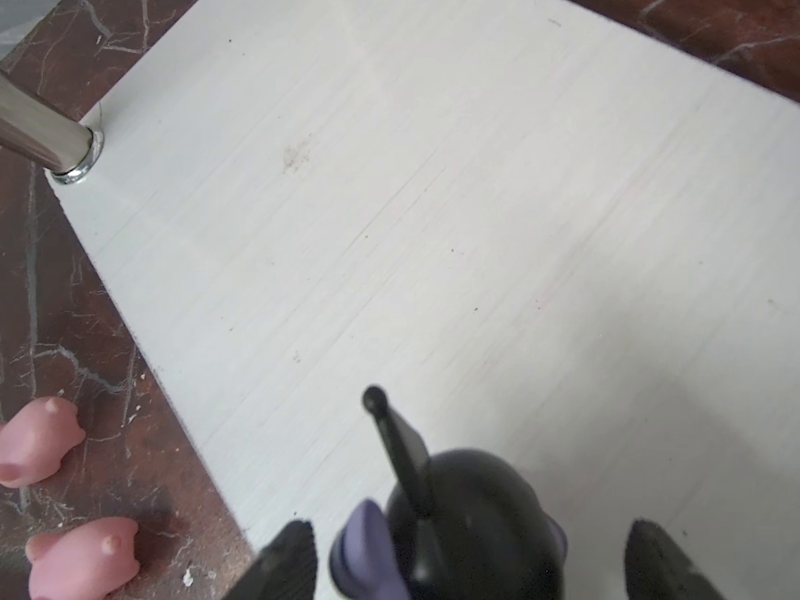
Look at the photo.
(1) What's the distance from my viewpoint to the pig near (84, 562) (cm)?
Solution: 20.5 cm.
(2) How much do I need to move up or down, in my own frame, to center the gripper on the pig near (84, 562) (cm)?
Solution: Down 10.9 cm.
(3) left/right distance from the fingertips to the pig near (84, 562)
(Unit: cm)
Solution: Left 15.9 cm.
